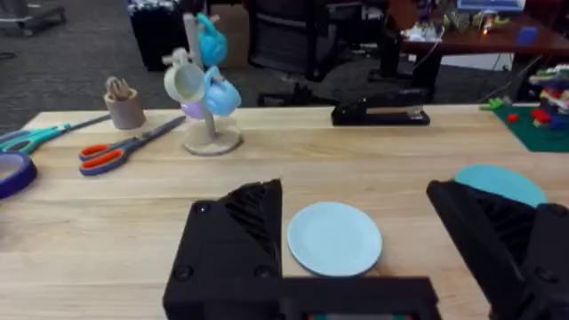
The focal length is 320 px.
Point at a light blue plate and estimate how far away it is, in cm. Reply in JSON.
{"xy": [333, 239], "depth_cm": 39.8}
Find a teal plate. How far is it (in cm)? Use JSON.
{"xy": [500, 185], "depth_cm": 47.3}
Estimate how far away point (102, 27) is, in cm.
462.5
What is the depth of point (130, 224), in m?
0.429
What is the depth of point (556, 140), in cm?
56.4
